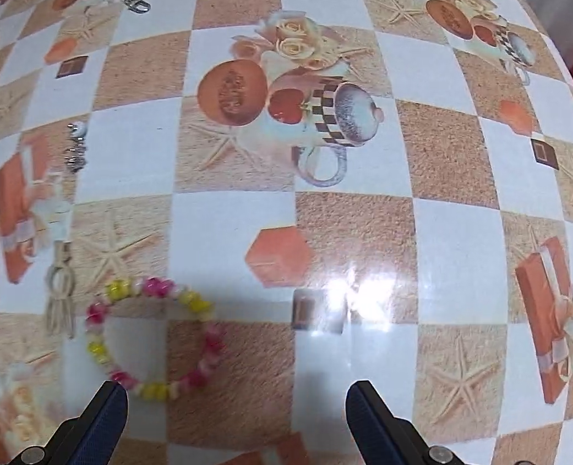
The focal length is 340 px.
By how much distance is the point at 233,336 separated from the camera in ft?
0.510

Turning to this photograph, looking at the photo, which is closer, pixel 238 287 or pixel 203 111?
pixel 238 287

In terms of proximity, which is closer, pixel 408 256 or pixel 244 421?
pixel 244 421

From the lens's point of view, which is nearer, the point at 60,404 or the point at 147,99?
the point at 60,404

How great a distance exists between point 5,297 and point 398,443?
0.223 metres

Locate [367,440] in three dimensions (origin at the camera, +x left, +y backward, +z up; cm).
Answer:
(-2.7, -8.5, -6.0)

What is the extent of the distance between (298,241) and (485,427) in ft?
0.496

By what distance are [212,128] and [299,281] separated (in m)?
0.098

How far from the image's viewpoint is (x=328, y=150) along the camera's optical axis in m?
0.181

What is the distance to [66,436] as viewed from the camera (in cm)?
6.2

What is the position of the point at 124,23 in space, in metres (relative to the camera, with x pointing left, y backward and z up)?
(0.117, -0.211, 0.175)

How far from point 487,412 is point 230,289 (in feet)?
0.529

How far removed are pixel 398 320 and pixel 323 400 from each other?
0.054m

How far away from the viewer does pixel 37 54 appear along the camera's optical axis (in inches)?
8.17

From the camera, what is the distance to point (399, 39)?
0.684 ft

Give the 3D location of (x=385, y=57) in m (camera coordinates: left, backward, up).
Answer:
(-0.069, -0.202, 0.121)

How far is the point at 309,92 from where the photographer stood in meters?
0.192

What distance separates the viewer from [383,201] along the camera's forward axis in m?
0.175

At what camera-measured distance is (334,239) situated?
16.9 centimetres

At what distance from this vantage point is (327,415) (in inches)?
5.79

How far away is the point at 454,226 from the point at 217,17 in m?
0.210
